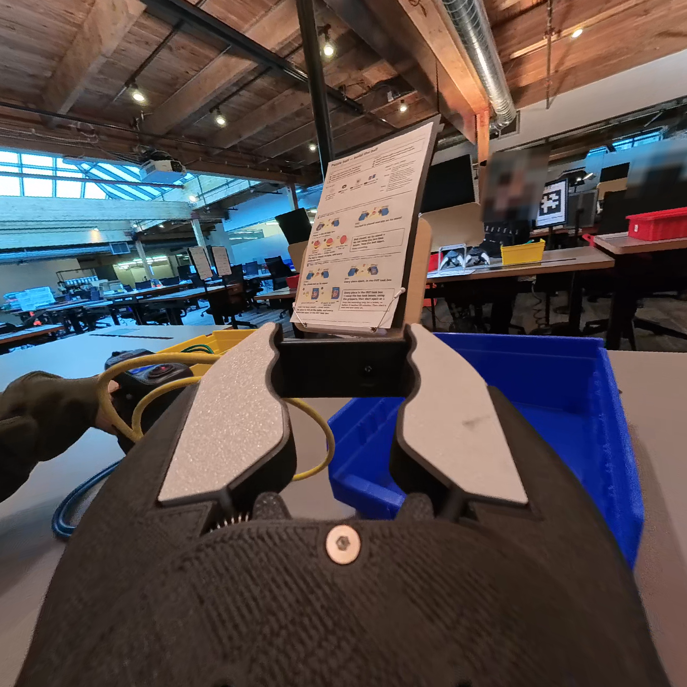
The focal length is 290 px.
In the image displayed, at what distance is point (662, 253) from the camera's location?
1.251m

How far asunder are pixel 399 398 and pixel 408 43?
3.806 metres

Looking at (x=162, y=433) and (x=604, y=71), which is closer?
(x=162, y=433)

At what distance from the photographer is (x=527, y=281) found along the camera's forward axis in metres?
1.513

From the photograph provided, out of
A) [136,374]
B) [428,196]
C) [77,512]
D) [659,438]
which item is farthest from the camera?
[428,196]

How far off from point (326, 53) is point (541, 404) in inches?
191.31

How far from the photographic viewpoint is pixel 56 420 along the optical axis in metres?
0.316

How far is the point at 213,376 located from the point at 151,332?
144.1cm

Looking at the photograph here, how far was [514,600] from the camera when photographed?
44mm

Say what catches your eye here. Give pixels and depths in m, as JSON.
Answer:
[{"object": "blue bin", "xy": [557, 409], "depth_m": 0.394}, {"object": "yellow bin", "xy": [223, 340], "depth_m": 0.783}, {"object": "small black switch", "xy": [342, 366], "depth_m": 0.115}]

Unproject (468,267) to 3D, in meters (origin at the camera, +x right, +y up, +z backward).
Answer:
(0.802, 0.486, -1.842)

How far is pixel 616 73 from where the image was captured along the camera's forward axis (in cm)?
499.5

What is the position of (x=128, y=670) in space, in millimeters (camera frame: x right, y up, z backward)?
(-28, -43, -38)

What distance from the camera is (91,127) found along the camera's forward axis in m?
4.291

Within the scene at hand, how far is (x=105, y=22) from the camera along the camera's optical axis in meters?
2.663

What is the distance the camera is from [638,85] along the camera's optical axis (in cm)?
489.8

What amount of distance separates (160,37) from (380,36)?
2605mm

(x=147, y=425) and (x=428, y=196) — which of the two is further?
(x=428, y=196)
